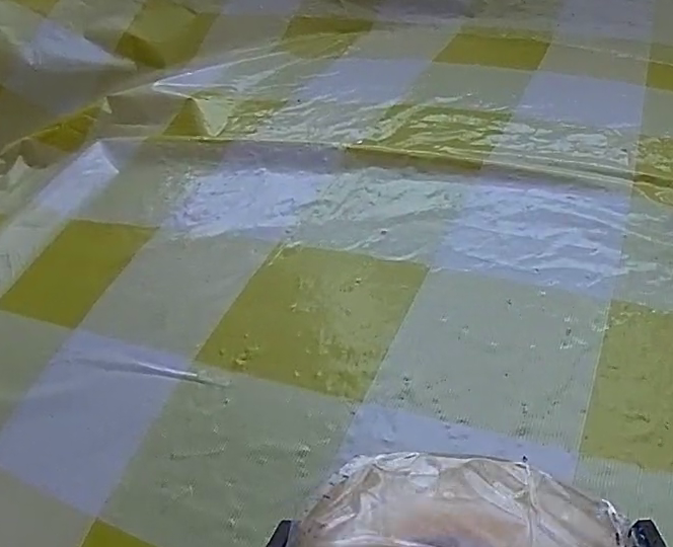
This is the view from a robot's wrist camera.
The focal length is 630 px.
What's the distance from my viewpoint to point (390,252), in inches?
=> 8 inches
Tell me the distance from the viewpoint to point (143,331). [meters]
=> 0.20 meters
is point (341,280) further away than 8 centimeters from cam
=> Yep
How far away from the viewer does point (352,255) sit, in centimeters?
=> 21 centimeters
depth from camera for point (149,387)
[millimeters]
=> 182 millimeters
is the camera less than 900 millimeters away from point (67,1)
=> Yep
